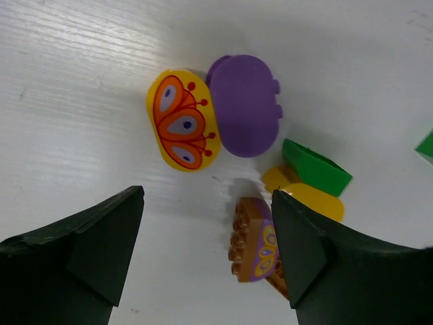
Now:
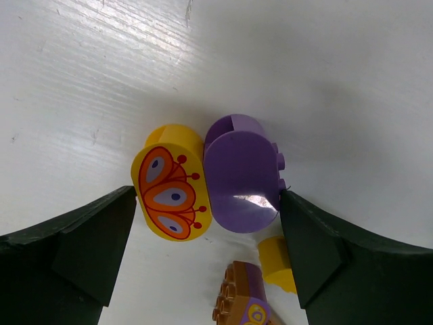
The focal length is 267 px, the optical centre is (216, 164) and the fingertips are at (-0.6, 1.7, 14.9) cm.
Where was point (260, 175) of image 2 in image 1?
[260, 98]
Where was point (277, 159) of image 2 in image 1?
[273, 85]
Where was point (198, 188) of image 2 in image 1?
[207, 114]
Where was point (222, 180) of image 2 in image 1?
[228, 104]
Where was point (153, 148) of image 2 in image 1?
[165, 77]
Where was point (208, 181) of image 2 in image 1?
[215, 106]
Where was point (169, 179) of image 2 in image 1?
[181, 107]
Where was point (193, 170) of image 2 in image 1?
[201, 96]
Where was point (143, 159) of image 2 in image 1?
[157, 89]
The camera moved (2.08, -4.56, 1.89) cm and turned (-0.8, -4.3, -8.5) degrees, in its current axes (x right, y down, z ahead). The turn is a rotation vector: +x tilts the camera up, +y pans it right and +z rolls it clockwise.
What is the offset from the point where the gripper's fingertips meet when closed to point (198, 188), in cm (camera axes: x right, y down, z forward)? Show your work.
In image 1: (207, 114)
Lens distortion: small
With the camera's turn undone = (207, 114) rotated by (0.8, 4.3, 8.5) degrees = (235, 111)
Parallax in y = 111 − 188 = -77 px
Pixels from centre = 111 − 164 = -53 px
Depth = (focal length × move down − pixels from centre × move ahead) ÷ parallax = (267 × (-4.56) − (-53) × 1.89) ÷ (-77) = (-1217.52 − (-100.17)) ÷ (-77) = -1117.35 ÷ (-77) = 14.5 cm
Right of the camera = (x − centre x) × depth ÷ focal length = (198 − 216) × 14.5 ÷ 267 = -1.0 cm
Down from the camera = (y − centre y) × depth ÷ focal length = (188 − 164) × 14.5 ÷ 267 = 1.3 cm
Offset = (right, down, depth) − fingertips = (-1.0, 1.3, 14.5) − (-0.6, 1.7, 14.9) = (-0.4, -0.4, -0.4) cm
Between the fingers? yes
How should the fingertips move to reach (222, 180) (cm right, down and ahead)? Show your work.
In image 1: (228, 104)
Lens distortion: small
With the camera's turn undone = (228, 104) rotated by (0.8, 4.3, 8.5) degrees = (257, 104)
Parallax in y = 104 − 180 = -76 px
Pixels from centre = 104 − 164 = -60 px
Depth = (focal length × move down − pixels from centre × move ahead) ÷ parallax = (267 × (-4.56) − (-60) × 1.89) ÷ (-76) = (-1217.52 − (-113.4)) ÷ (-76) = -1104.12 ÷ (-76) = 14.5 cm
Right of the camera = (x − centre x) × depth ÷ focal length = (222 − 216) × 14.5 ÷ 267 = 0.3 cm
Down from the camera = (y − centre y) × depth ÷ focal length = (180 − 164) × 14.5 ÷ 267 = 0.9 cm
Offset = (right, down, depth) − fingertips = (0.3, 0.9, 14.5) − (-0.6, 1.7, 14.9) = (0.9, -0.8, -0.4) cm
Between the fingers? yes
